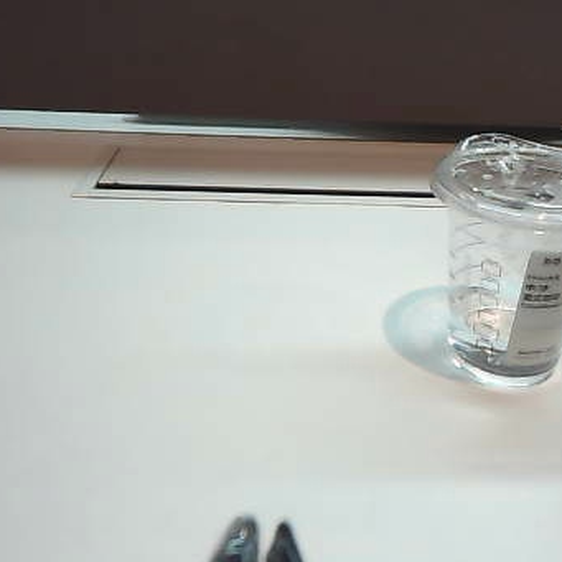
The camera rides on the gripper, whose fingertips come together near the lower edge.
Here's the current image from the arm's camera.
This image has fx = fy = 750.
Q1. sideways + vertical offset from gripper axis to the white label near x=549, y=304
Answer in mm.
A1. 114 right, then 126 down

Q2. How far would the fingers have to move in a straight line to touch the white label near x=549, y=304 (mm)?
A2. 306

